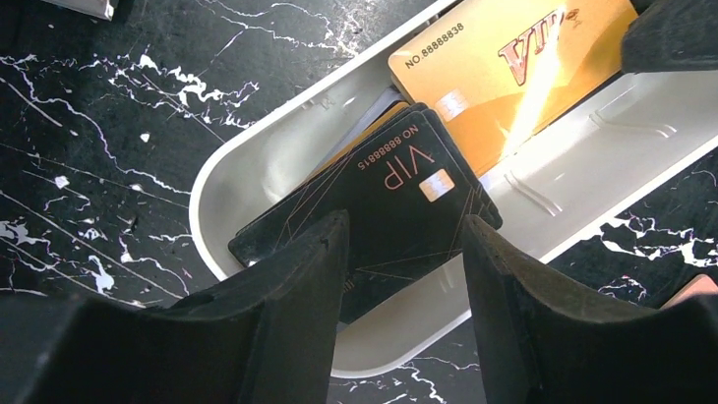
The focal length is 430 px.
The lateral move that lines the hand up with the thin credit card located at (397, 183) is 0.2 cm to the left.
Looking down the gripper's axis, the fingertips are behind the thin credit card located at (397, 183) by 1.3 cm.
